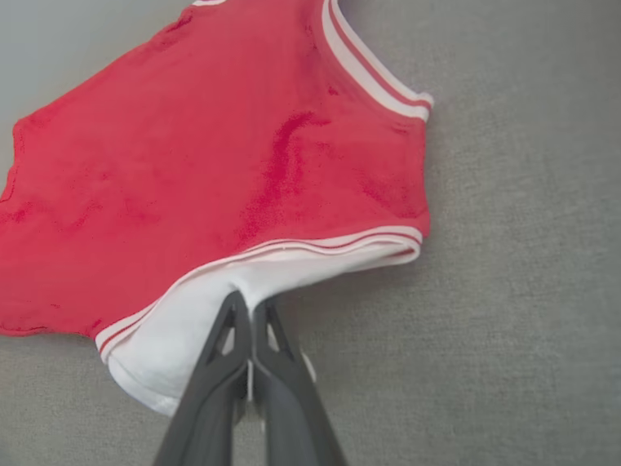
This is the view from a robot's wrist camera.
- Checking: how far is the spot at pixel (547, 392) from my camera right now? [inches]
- 6.1 inches
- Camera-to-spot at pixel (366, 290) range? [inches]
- 7.6 inches
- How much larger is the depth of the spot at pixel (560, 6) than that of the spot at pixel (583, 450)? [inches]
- 2.6 inches
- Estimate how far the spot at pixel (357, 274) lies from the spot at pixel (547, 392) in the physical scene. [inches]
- 3.4 inches
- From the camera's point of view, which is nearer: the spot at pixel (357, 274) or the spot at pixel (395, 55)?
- The spot at pixel (357, 274)
